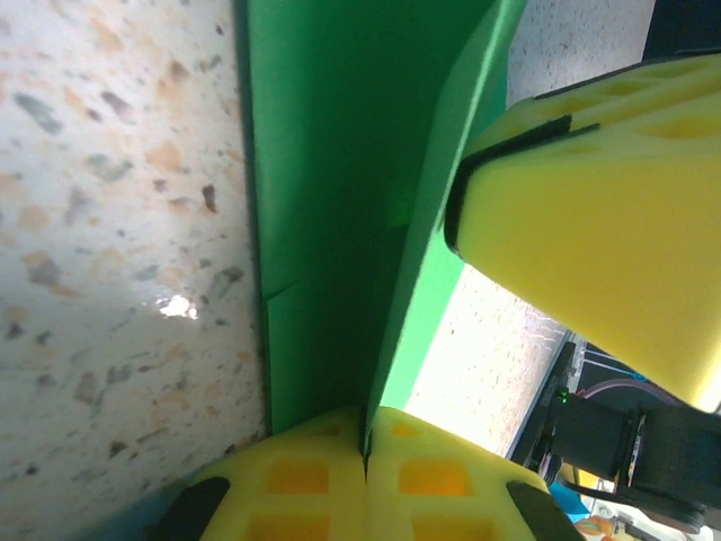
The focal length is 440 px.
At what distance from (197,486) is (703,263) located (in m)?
0.070

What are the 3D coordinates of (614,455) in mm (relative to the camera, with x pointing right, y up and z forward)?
(215, -157, 367)

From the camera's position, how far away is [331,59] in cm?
6.4

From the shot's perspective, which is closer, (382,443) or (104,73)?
(104,73)

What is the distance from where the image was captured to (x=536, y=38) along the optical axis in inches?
5.95

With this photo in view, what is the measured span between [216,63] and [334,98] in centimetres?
1.9

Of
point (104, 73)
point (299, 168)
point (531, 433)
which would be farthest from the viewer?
point (531, 433)

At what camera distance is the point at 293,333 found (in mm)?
74

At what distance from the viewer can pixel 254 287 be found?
6.6cm

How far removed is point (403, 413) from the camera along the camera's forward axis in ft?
0.280

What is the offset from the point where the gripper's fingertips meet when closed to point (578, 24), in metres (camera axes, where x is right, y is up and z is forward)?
(0.098, 0.146, 0.104)

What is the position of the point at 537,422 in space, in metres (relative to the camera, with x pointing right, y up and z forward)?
(0.153, -0.131, 0.375)

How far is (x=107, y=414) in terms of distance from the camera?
0.051 meters

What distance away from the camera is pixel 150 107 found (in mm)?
47

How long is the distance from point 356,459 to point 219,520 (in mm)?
22

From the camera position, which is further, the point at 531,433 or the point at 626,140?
the point at 531,433

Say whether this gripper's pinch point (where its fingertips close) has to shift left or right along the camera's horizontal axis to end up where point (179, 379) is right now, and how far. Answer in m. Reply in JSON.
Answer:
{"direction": "left", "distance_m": 0.026}

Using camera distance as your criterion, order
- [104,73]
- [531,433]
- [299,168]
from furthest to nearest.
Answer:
[531,433] > [299,168] > [104,73]

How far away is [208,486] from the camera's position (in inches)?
2.37

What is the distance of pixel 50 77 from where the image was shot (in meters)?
0.039

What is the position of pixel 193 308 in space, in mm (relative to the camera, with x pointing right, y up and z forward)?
(-22, -5, 58)

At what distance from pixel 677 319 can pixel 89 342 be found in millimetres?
69

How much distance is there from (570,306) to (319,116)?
0.149 feet

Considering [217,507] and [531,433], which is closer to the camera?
[217,507]

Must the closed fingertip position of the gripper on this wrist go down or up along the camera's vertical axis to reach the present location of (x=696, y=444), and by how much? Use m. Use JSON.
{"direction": "down", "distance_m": 0.100}

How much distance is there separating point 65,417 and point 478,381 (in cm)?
17.2

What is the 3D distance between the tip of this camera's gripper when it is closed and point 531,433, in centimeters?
32.2
